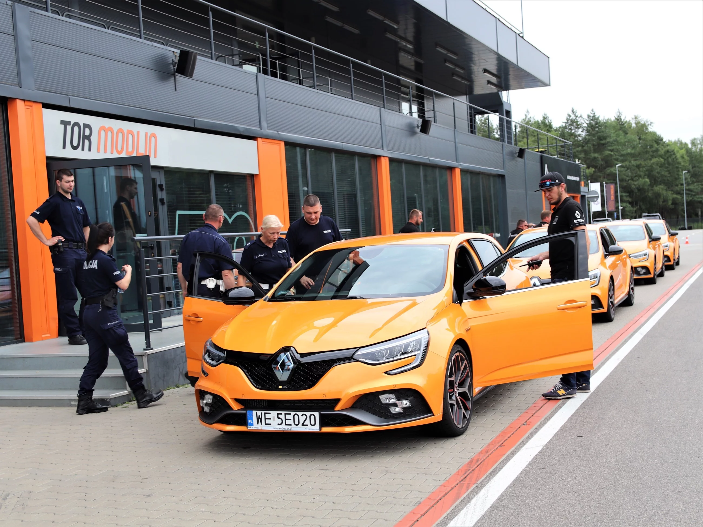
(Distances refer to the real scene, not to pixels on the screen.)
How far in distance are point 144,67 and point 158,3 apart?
385 cm

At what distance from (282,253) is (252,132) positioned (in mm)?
6915

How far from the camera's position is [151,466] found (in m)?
5.32

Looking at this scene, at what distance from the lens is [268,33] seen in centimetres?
1744

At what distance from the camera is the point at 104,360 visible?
7.16 m

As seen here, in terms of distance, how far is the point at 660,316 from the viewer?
12.0 metres

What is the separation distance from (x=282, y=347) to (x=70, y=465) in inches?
76.2

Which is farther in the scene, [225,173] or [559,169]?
[559,169]

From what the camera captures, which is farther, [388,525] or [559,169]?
[559,169]

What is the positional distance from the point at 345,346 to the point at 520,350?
181 centimetres

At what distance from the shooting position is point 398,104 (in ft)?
77.5

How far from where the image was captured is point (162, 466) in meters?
5.30

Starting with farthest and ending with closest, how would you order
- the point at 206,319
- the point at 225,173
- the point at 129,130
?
1. the point at 225,173
2. the point at 129,130
3. the point at 206,319

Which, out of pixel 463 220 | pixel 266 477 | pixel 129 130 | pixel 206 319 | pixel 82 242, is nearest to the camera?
pixel 266 477

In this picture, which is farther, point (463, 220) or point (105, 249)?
point (463, 220)

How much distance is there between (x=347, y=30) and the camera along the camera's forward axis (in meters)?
21.4

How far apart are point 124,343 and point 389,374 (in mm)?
3243

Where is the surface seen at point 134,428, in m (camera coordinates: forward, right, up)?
(6.59, -1.96, -1.49)

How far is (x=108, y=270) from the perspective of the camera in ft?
22.8

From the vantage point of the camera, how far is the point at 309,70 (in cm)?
1748

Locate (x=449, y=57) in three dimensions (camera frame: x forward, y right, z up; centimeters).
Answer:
(2612, 353, 740)

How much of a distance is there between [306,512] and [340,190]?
14.0 meters

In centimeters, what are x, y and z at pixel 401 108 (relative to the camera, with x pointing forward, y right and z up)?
(2367, 163, 506)
